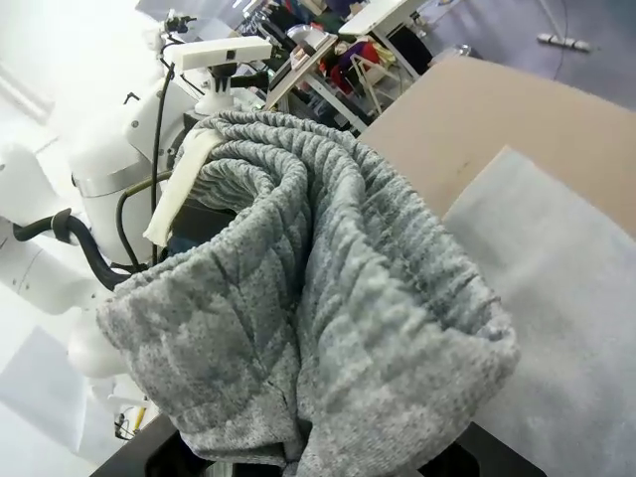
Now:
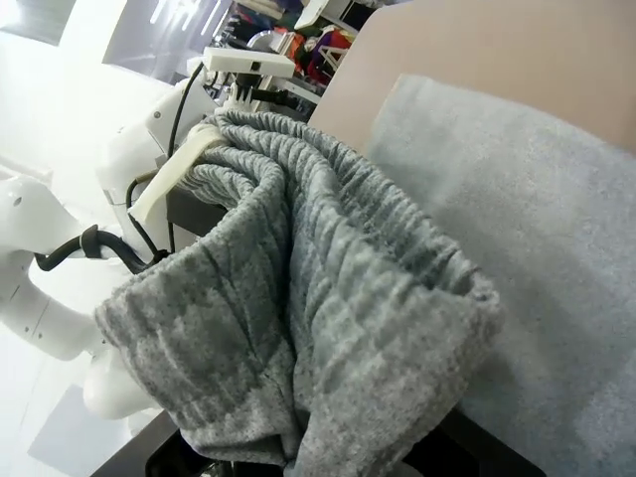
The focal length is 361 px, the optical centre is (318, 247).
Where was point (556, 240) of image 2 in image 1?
[607, 324]
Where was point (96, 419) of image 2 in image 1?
[57, 369]
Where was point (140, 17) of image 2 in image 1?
out of view
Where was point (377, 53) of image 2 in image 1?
[455, 102]
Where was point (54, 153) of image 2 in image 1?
[61, 85]
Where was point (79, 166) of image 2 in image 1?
[82, 104]
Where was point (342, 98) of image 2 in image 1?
[408, 131]
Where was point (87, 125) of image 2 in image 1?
[102, 66]
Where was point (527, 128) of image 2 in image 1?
[599, 233]
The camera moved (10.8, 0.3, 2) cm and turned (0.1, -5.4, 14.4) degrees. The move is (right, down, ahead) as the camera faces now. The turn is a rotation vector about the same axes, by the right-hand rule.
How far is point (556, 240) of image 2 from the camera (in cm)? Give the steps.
In image 1: (607, 324)
Lens distortion: too large to triangulate
Estimated depth ≈ 14.9 cm
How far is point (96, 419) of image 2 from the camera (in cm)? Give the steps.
In image 1: (57, 369)
Lens distortion: too large to triangulate
Estimated depth ≈ 90.2 cm
